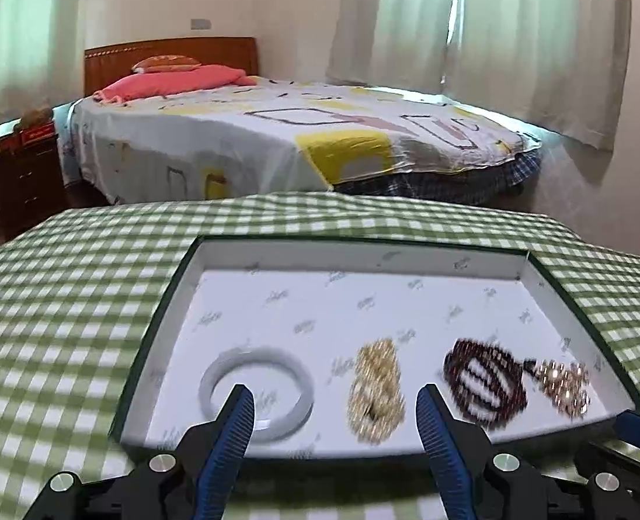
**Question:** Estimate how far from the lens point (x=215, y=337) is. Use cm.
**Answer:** 25.0

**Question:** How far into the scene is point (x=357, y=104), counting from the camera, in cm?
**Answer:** 113.2

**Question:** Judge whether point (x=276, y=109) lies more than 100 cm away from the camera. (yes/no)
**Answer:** no

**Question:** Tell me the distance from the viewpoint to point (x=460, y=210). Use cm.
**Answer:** 57.0

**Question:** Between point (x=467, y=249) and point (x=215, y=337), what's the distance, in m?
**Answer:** 0.244

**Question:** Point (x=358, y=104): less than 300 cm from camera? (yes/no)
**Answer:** yes

